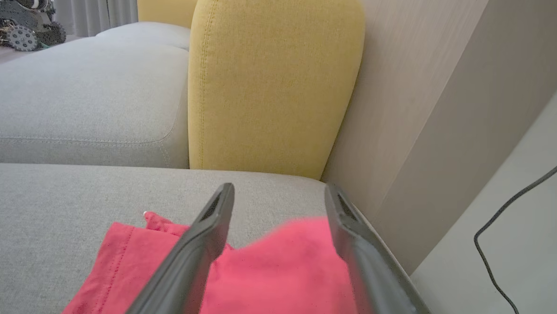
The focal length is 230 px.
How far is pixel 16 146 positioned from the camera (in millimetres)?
384

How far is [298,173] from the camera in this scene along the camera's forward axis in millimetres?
526

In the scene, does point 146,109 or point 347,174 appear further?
point 146,109

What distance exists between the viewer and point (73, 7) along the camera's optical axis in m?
2.625

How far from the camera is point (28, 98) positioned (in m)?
0.456

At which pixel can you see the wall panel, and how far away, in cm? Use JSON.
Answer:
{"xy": [398, 100], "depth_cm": 36.8}

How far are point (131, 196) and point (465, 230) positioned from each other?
615 millimetres

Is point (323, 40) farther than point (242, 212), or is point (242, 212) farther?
point (323, 40)

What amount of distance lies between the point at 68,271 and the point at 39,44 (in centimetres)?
287.8

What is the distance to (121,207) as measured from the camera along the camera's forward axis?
0.249 metres

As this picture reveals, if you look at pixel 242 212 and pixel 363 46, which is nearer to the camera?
pixel 242 212

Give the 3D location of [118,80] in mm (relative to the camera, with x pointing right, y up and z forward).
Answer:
(-444, 213, 646)

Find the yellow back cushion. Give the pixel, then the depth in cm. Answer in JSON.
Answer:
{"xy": [271, 76], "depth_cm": 39.6}

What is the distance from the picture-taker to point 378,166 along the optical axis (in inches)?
15.74

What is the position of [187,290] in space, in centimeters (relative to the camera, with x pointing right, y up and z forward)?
(-2.5, -3.7, 6.2)

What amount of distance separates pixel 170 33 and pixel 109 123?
1.605 m

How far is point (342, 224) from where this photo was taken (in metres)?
0.081

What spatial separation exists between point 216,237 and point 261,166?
1.336 feet

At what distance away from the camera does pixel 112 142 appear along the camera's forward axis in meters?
0.443
